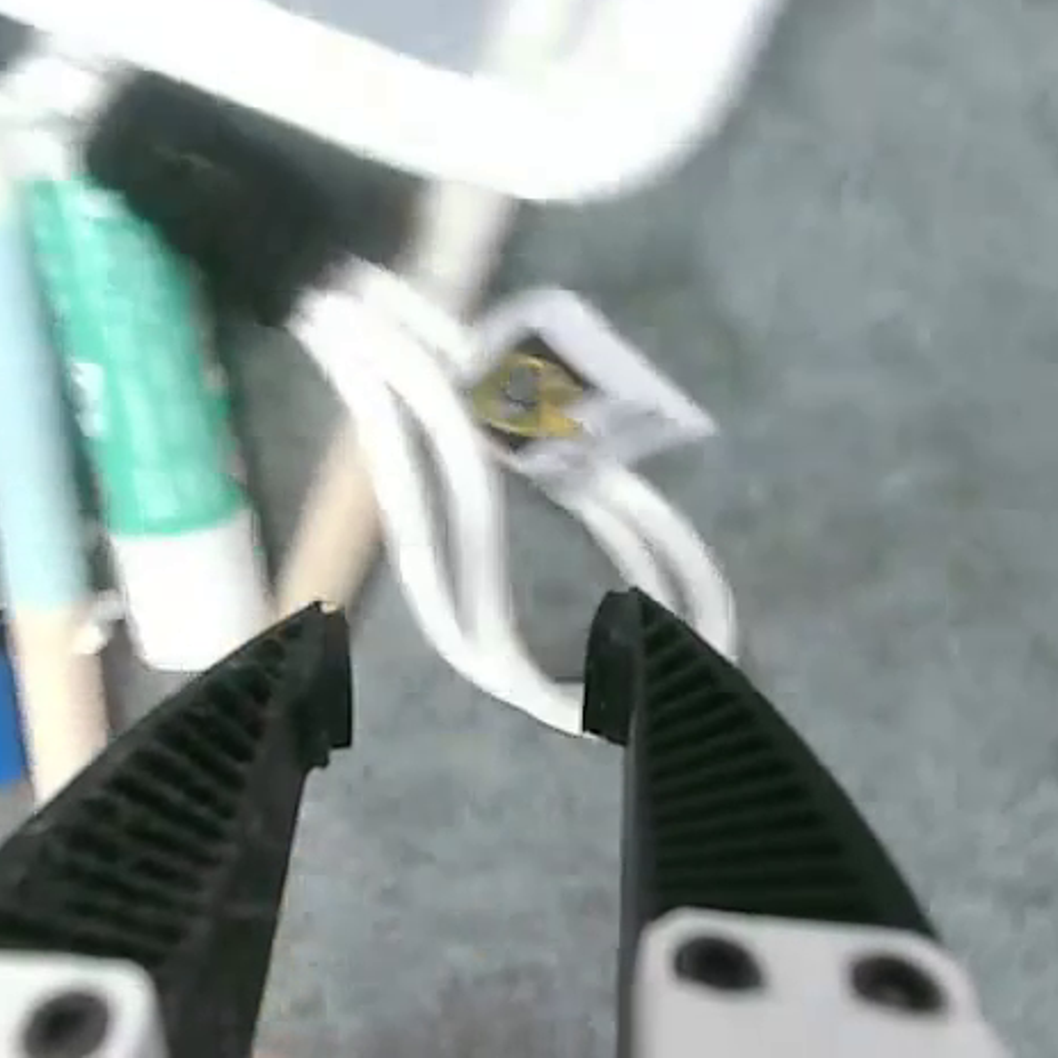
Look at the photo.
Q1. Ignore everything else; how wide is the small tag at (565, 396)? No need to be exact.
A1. The span of the small tag at (565, 396) from edge to edge is 29 millimetres.

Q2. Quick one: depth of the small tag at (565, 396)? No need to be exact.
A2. The depth of the small tag at (565, 396) is 137 millimetres.

